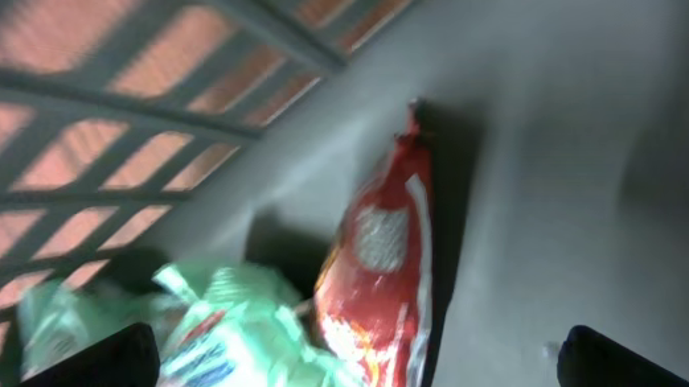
Which way should the end effector shift to line up with the teal packet at (247, 375), left or right?
Answer: That's left.
Quick check: fingertips to the teal packet at (247, 375), along the approach axis, how far? A rough figure will do.
Answer: About 1 inch along the axis.
